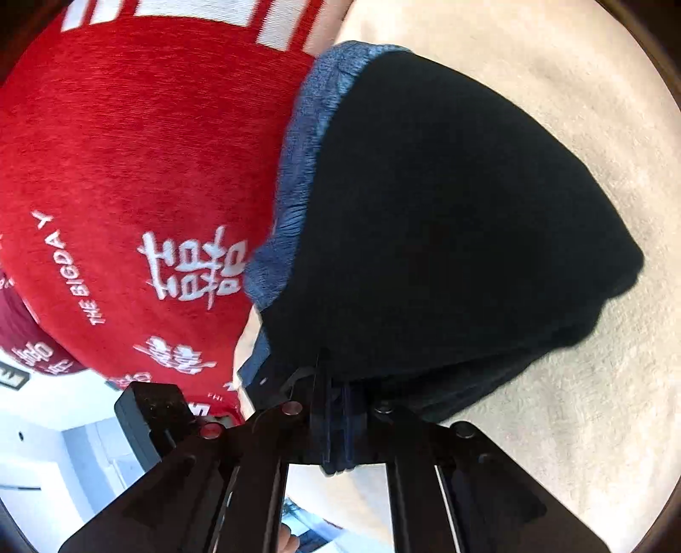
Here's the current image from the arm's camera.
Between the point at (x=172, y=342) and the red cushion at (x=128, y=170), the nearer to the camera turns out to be the red cushion at (x=128, y=170).
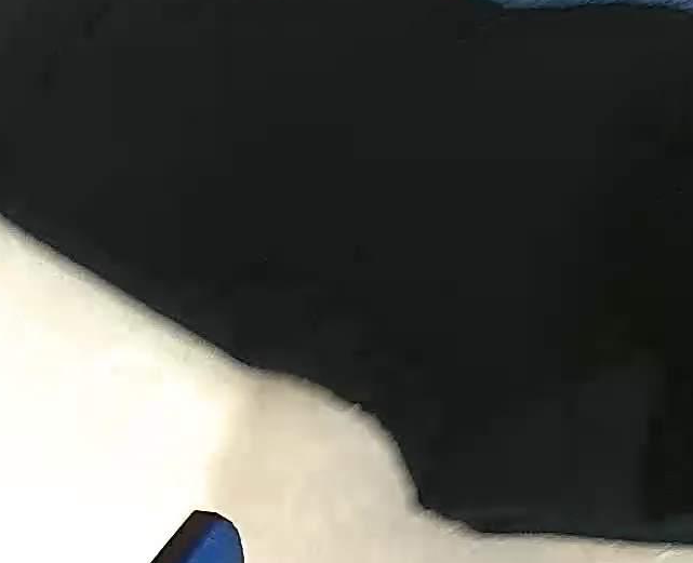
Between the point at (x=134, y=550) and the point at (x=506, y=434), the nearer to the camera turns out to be the point at (x=506, y=434).
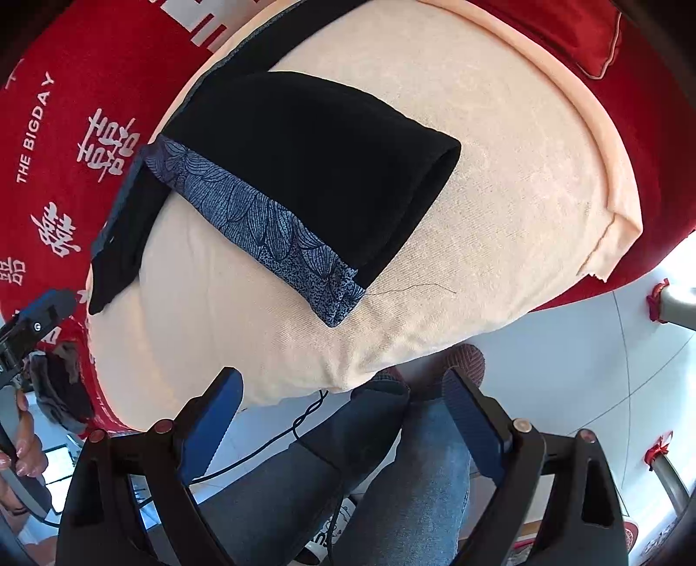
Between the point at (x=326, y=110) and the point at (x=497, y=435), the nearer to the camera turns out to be the point at (x=497, y=435).
